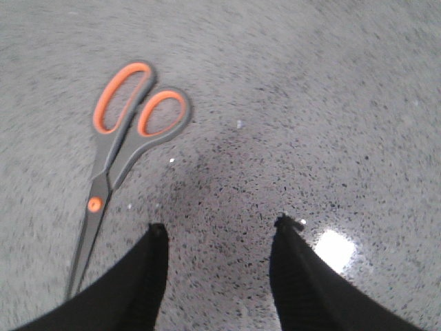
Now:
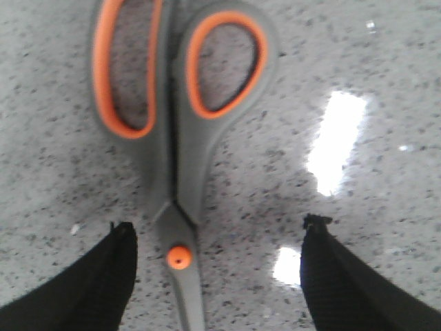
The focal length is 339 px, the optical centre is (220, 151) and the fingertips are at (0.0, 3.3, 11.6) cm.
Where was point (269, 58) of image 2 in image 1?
[182, 117]
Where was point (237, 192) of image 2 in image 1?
[142, 182]
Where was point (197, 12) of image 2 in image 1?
[161, 88]
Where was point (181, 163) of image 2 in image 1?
[119, 153]
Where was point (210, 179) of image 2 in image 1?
[131, 170]
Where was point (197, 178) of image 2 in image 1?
[124, 164]
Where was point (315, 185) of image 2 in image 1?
[183, 192]
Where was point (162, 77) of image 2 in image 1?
[131, 109]
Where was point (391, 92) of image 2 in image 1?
[237, 158]
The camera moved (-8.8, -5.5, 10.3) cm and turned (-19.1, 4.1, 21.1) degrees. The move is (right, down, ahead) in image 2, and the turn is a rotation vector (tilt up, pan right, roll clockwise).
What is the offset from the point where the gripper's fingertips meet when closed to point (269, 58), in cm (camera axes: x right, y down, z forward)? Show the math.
In image 1: (182, 117)
Lens distortion: small
Without the rotation = (182, 117) rotated by (19.1, -4.1, -21.1) degrees = (120, 19)
Disparity in x = 120 - 269 = -149 px
Pixels from centre = 120 - 220 = -100 px
Depth = (focal length × move right - pixels from centre × move ahead) / disparity = (339 × (-8.8) - (-100) × 10.3) / (-149) = (-2983.2 - (-1030)) / (-149) = -1953.2 / (-149) = 13.1 cm
Right of the camera = (x - centre x) × depth / focal length = (269 - 220) × 13.1 / 339 = 1.9 cm
Down from the camera = (y - centre y) × depth / focal length = (58 - 151) × 13.1 / 339 = -3.6 cm
Offset = (right, down, depth) - fingertips = (1.9, -3.6, 13.1) - (0.0, 3.3, 11.6) = (1.9, -6.9, 1.5) cm
If I closed now, would that point be between the fingertips? no
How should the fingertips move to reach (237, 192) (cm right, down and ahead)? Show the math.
In image 1: (142, 182)
Lens distortion: small
Without the rotation = (142, 182) rotated by (19.1, -4.1, -21.1) degrees = (111, 101)
Disparity in x = 111 - 237 = -126 px
Pixels from centre = 111 - 220 = -109 px
Depth = (focal length × move right - pixels from centre × move ahead) / disparity = (339 × (-8.8) - (-109) × 10.3) / (-126) = (-2983.2 - (-1122.7)) / (-126) = -1860.5 / (-126) = 14.8 cm
Right of the camera = (x - centre x) × depth / focal length = (237 - 220) × 14.8 / 339 = 0.7 cm
Down from the camera = (y - centre y) × depth / focal length = (192 - 151) × 14.8 / 339 = 1.8 cm
Offset = (right, down, depth) - fingertips = (0.7, 1.8, 14.8) - (0.0, 3.3, 11.6) = (0.7, -1.5, 3.2) cm
If I closed now, would that point be between the fingertips? no
